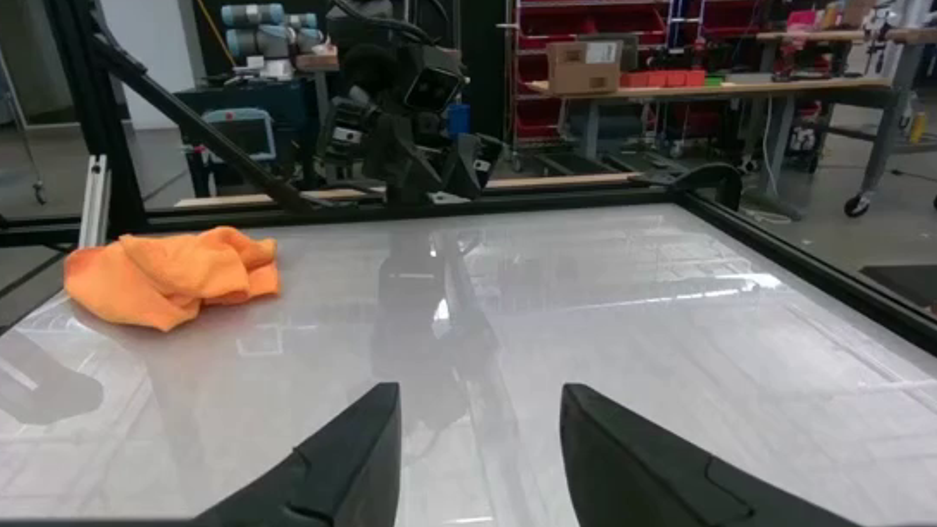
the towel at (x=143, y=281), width 0.08 metres
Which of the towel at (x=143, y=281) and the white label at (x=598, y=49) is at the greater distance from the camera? the white label
